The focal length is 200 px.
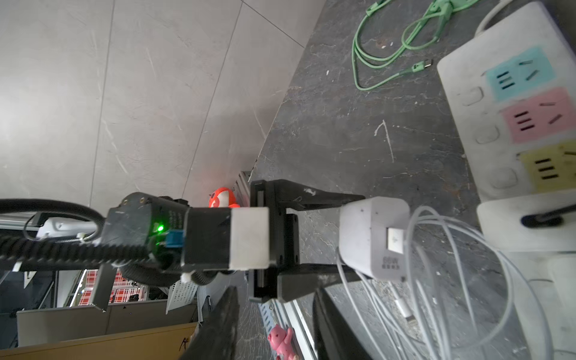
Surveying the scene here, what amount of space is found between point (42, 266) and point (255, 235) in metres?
0.10

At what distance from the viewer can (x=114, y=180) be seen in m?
0.63

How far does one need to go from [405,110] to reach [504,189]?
0.15 metres

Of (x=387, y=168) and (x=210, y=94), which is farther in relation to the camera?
(x=210, y=94)

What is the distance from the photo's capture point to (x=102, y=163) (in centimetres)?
59.4

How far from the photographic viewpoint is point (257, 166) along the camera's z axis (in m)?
0.66

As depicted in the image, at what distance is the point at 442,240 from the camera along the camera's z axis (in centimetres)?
22.6

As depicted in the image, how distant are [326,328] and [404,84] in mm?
335

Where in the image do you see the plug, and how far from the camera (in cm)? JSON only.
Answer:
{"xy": [373, 237], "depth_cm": 13.1}

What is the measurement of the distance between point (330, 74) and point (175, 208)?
0.41m

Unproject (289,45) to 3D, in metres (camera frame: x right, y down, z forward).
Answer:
(0.040, -0.381, 0.610)

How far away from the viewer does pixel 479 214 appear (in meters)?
0.14

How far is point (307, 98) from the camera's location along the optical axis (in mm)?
498

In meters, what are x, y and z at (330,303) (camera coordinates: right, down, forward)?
(0.023, 0.048, 0.084)

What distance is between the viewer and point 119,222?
0.590 feet

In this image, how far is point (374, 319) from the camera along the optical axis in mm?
270

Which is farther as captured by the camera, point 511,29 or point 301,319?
point 301,319

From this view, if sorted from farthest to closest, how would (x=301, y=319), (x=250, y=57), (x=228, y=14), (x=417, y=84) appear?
(x=250, y=57) → (x=228, y=14) → (x=301, y=319) → (x=417, y=84)
